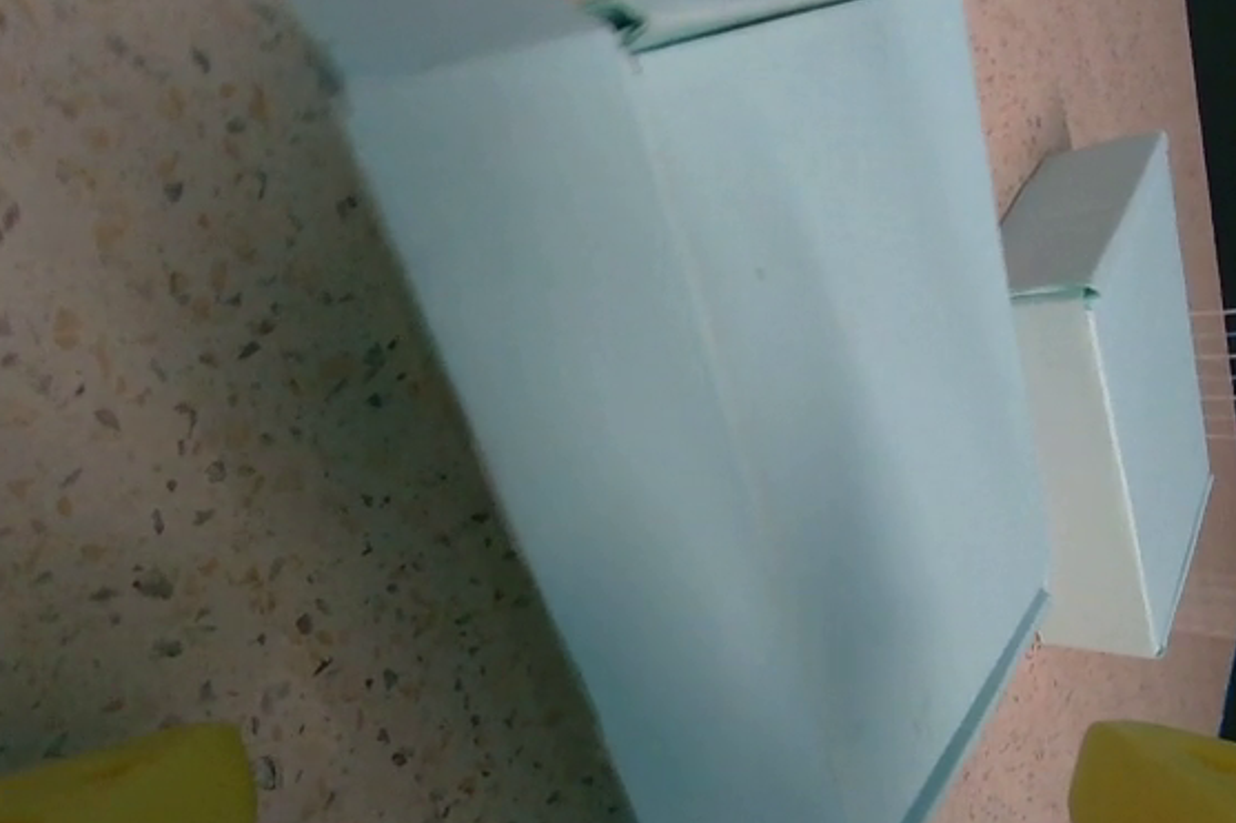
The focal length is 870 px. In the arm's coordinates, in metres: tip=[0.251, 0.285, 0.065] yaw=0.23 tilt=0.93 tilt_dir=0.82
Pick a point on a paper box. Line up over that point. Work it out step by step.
Paper box: pixel (1090, 229)
Spot straight below the gripper: (395, 680)
Offset right in the picture ≈ 0.213 m
Offset up in the picture ≈ 0.098 m
Picture right, in the arm's axes = (cos(yaw), sin(yaw)) = (cos(0.23), sin(0.23)) = (0.974, 0.228)
Picture up, in the arm's axes = (-sin(yaw), cos(yaw)) = (-0.228, 0.974)
Move = offset right × picture right + offset up × picture up = 0.213 × (0.974, 0.228) + 0.098 × (-0.228, 0.974) = (0.185, 0.144) m
Target = tip + move = (0.251, 0.285) + (0.185, 0.144) = (0.436, 0.429) m
Distance to move = √(0.185² + 0.144²) = 0.234 m
Lined up already (within 0.02 m)? 0.234 ≥ 0.02, so no
